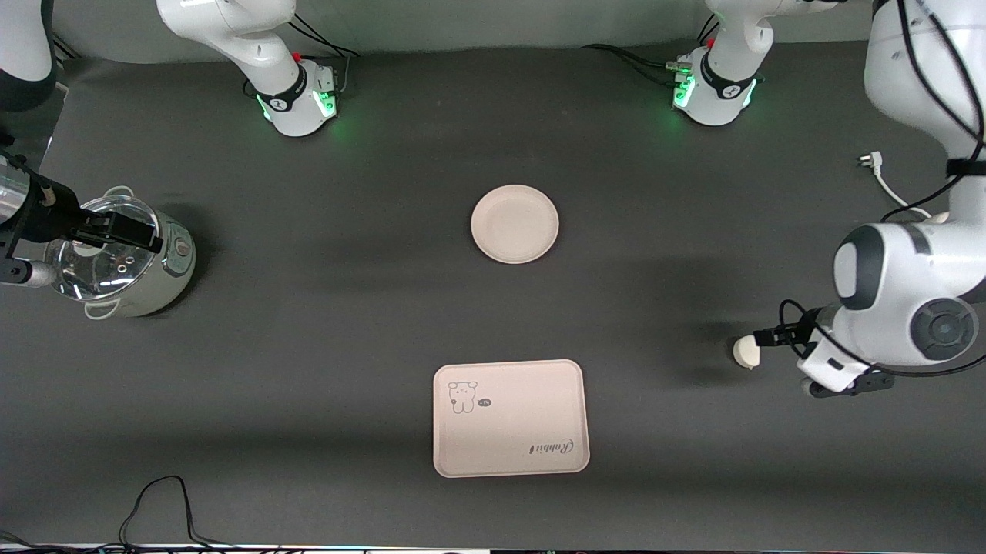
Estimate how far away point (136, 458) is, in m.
1.01
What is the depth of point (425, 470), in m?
0.98
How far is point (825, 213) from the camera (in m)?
1.13
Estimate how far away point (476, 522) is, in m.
0.95
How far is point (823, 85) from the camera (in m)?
1.25
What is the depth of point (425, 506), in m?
0.96
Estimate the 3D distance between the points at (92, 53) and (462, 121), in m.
1.03
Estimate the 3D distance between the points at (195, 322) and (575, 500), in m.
0.89
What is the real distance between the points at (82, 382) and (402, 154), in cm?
85.9
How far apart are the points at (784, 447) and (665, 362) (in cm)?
26.3
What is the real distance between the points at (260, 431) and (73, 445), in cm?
39.1
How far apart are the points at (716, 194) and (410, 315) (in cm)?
75.2
